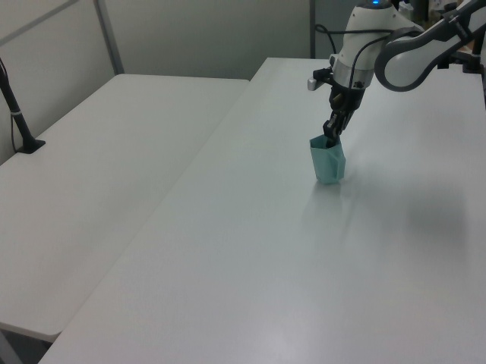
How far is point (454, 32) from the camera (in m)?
0.838
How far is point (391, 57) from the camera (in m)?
0.885
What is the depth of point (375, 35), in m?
0.951
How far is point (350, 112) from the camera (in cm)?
111.3
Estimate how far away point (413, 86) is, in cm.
91.3
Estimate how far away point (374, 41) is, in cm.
95.9
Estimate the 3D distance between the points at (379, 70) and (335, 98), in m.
0.166
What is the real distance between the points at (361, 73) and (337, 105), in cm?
9.9
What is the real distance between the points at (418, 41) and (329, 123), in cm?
28.1
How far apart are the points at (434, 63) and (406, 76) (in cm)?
5.5
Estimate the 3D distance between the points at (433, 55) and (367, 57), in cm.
15.4
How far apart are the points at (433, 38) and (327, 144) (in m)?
0.386
